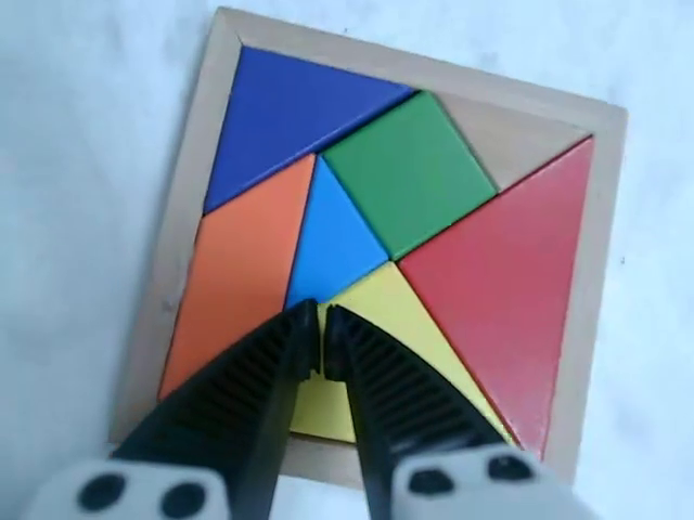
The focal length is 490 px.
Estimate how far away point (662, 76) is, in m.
0.148
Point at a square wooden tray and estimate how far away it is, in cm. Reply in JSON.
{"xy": [586, 272], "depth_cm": 14.1}
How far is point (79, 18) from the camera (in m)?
0.138
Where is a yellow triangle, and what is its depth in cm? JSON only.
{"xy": [401, 314], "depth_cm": 13.7}
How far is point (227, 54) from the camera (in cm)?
13.8
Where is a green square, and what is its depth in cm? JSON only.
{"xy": [411, 174], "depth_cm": 13.9}
